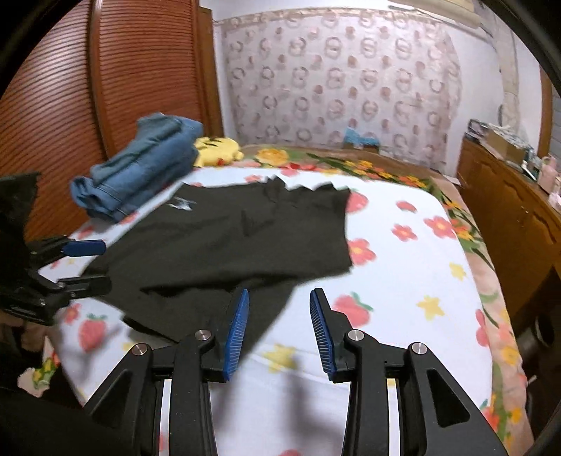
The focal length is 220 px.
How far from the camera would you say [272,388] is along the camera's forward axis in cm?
13.7

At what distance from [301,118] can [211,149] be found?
1.240 m

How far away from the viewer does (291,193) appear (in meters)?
0.337

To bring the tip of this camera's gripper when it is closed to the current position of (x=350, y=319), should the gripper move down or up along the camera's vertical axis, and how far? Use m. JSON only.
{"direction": "down", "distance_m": 0.030}

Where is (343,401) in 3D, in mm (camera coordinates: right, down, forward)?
(48, 112, 123)

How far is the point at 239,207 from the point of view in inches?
12.24

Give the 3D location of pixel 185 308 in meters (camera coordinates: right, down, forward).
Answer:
(-0.080, 0.059, 0.182)

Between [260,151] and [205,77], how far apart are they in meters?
0.611

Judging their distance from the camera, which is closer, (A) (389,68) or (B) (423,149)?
(A) (389,68)

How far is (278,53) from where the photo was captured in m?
1.532

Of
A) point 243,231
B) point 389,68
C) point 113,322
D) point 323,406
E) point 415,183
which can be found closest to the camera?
point 323,406

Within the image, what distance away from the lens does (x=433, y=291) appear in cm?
18.6

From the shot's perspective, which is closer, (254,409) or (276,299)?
(254,409)

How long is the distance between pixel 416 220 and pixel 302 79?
1.997 m

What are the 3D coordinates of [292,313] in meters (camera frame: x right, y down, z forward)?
(0.015, 0.062, 0.187)

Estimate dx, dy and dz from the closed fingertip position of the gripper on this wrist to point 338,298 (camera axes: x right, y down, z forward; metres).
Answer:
(0.056, 0.015, 0.065)

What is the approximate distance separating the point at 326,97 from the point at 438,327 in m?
2.099

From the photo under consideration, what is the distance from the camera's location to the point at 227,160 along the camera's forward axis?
112.7cm

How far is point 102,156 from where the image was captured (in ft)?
2.096

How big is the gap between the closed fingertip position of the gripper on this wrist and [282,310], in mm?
64

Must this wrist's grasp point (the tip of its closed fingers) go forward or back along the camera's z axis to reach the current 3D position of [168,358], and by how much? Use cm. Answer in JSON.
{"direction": "back", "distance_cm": 6.1}

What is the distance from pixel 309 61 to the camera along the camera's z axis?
151.1 cm

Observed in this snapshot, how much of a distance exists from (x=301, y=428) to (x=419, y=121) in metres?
2.176

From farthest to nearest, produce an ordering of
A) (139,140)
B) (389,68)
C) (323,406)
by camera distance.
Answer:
(389,68)
(139,140)
(323,406)

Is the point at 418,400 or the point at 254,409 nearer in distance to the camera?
the point at 418,400

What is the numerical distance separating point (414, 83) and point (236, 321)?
2190 millimetres

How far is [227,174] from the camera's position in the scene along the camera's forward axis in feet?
1.437
